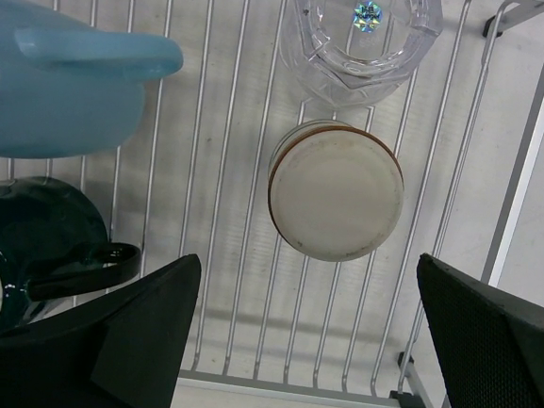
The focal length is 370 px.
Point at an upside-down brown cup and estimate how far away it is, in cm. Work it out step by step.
Position in the image: (335, 190)
Edge pixels: (267, 186), (403, 195)
Span in pixels = sqrt((403 - 267)^2 + (195 - 186)^2) = 136 px
Real span ≈ 6.6 cm
Distance = focal length * real span / span in pixels = 370 * 6.6 / 136 = 18.0 cm
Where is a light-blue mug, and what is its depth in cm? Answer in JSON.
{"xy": [66, 89], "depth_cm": 17.1}
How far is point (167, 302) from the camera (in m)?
0.114
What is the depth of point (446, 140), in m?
0.307
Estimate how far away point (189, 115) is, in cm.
29.1
